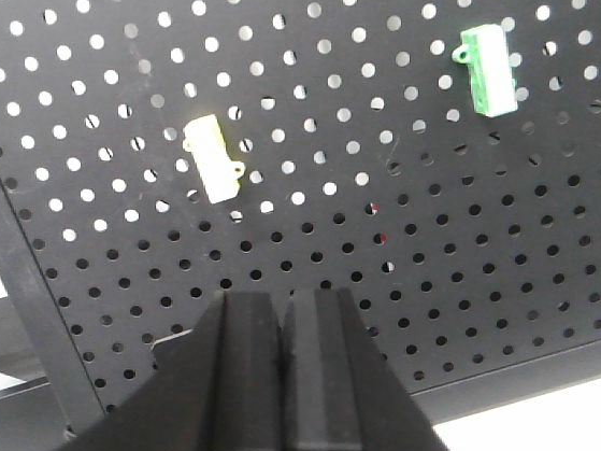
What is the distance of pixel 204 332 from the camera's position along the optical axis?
0.096 m

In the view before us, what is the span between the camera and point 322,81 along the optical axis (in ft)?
0.770

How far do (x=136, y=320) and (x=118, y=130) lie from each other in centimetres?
9.5

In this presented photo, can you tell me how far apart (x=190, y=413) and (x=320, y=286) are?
0.706 ft

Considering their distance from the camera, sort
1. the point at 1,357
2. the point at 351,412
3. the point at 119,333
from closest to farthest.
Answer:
the point at 351,412, the point at 119,333, the point at 1,357

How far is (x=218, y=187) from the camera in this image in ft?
0.752

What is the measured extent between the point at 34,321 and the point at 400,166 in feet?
0.638

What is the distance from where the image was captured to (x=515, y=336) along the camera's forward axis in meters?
0.279

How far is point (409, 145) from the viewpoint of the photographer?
0.810ft

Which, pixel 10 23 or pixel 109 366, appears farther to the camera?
pixel 109 366

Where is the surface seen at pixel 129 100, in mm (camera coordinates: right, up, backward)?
(-77, 56, -233)

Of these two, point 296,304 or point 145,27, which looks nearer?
point 296,304

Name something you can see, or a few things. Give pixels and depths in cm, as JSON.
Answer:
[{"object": "green switch", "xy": [487, 69], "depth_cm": 22.1}, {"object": "pegboard", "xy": [304, 215], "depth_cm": 25.4}, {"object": "pale yellow switch", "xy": [215, 156], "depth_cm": 22.7}]

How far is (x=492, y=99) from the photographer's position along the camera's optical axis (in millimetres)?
225

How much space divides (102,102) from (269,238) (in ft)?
0.324

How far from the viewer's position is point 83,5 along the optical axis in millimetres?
225

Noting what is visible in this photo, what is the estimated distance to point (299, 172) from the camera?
9.74 inches

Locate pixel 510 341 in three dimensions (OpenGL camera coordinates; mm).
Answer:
(106, -59, -280)
